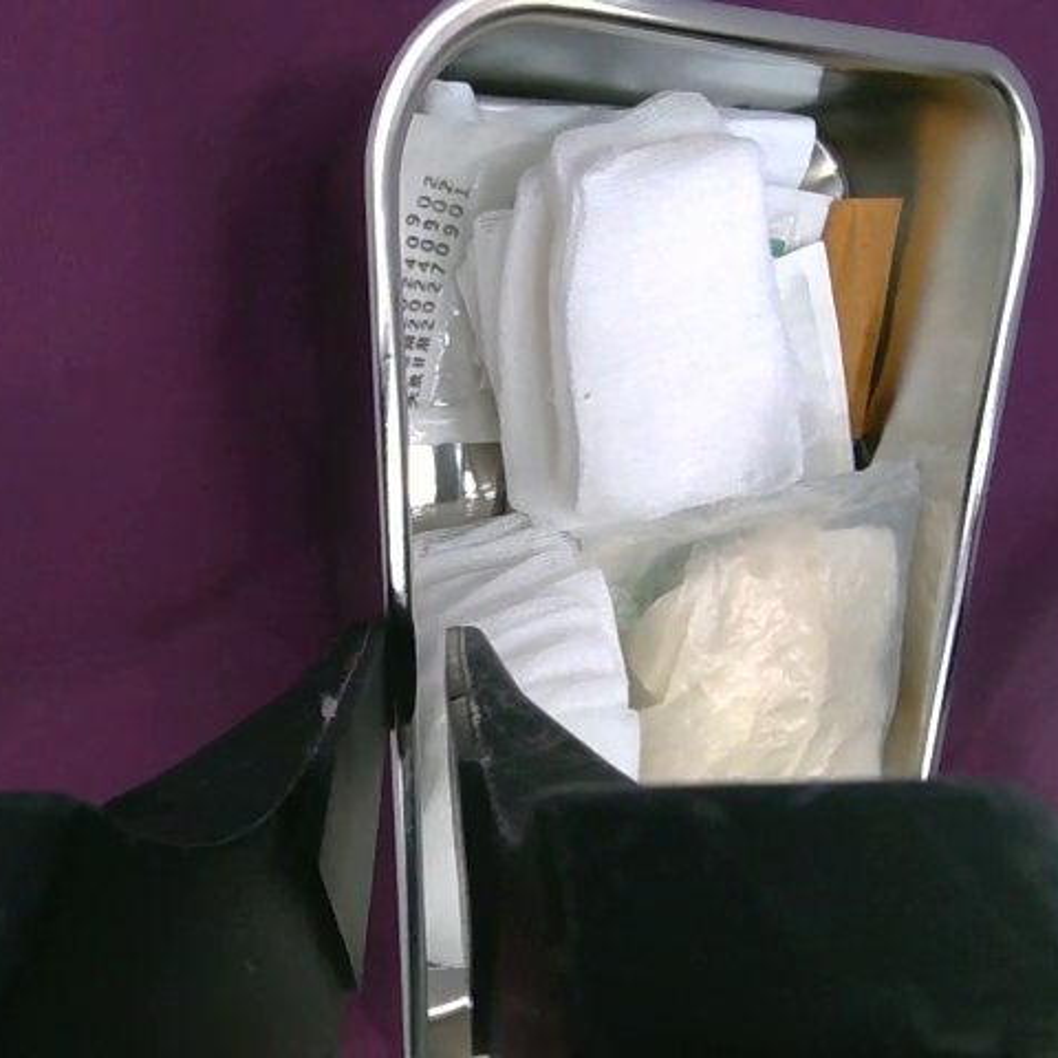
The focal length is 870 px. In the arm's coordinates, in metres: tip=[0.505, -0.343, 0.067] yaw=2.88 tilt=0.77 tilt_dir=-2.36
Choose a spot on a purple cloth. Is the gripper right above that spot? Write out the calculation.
Purple cloth: pixel (49, 408)
Spot straight below the gripper: (415, 635)
Gap right in the image ≈ -0.053 m
Gap up in the image ≈ 0.039 m
Image right, in the arm's axes = (cos(yaw), sin(yaw)) = (cos(2.88), sin(2.88)) = (-0.966, 0.259)
Image up, in the arm's axes = (-sin(yaw), cos(yaw)) = (-0.259, -0.966)
Move = gap right × image right + gap up × image up = -0.053 × (-0.966, 0.259) + 0.039 × (-0.259, -0.966) = (0.041, -0.051) m
Goal = tip + move = (0.505, -0.343) + (0.041, -0.051) = (0.546, -0.394) m
Distance to move = √(0.041² + (-0.051)²) = 0.065 m
Lined up (within 0.02 m)? 0.065 ≥ 0.02, so no
